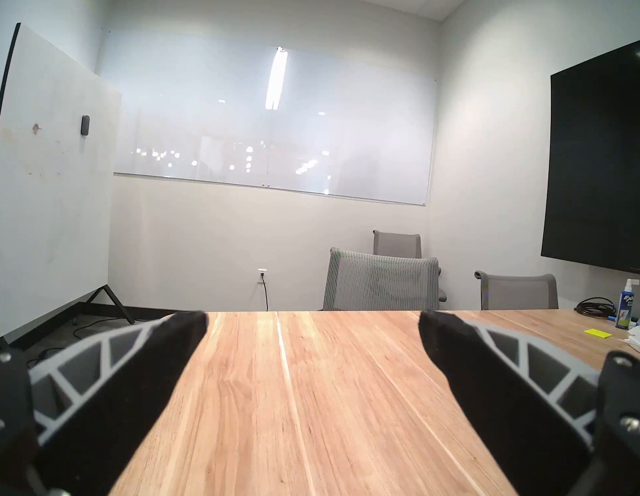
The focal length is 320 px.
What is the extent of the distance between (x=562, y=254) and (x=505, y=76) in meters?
1.359

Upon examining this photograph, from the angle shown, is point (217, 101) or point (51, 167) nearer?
point (51, 167)

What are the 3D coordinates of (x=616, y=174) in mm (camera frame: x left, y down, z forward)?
(-1232, -291, 1138)

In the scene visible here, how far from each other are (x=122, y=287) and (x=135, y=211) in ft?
2.145

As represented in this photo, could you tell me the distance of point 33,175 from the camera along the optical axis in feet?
4.661

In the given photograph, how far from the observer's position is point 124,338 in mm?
76

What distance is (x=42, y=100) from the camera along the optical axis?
4.522ft

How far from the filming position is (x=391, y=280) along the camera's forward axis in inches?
51.60

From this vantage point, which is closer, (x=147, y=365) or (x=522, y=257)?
(x=147, y=365)

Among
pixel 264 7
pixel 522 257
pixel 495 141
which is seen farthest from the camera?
pixel 264 7

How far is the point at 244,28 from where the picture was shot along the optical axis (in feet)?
8.262

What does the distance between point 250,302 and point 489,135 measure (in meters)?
2.309

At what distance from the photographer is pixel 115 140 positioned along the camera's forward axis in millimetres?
2256

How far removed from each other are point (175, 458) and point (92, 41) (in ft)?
10.190

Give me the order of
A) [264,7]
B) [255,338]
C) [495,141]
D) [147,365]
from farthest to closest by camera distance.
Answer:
[264,7], [495,141], [255,338], [147,365]

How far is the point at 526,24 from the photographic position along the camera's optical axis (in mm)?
1777

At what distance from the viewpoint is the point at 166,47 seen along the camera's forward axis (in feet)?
7.954

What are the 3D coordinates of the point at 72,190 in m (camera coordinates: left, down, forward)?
(1.547, -0.349, 1.812)

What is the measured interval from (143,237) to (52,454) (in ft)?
9.551

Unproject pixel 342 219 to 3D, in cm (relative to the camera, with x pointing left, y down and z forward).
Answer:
(-20.6, -24.6, 285.3)

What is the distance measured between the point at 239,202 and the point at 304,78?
3.986 ft

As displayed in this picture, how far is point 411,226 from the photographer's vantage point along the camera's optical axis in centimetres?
297.0

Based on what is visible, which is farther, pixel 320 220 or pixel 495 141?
pixel 320 220
